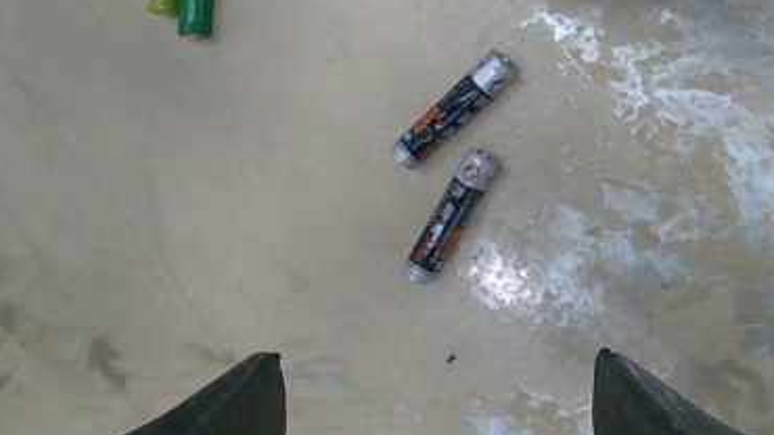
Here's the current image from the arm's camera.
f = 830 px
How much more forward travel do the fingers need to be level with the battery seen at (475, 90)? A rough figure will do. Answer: Something like 10 centimetres.
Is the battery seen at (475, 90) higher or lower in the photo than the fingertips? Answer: In the photo, the battery seen at (475, 90) appears higher than the fingertips.
